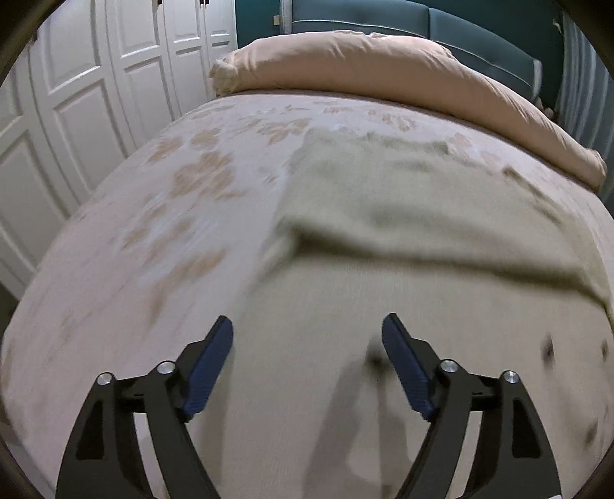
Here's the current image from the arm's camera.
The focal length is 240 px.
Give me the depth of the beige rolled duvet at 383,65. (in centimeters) 44.6 centimeters
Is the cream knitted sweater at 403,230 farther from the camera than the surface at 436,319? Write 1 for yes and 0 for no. 1
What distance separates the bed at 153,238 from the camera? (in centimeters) 18.4 centimeters
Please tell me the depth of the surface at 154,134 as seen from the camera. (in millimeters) 890 millimeters
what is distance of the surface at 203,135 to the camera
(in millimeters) 322 millimeters
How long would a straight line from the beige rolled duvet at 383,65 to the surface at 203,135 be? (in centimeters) 49.0 centimeters
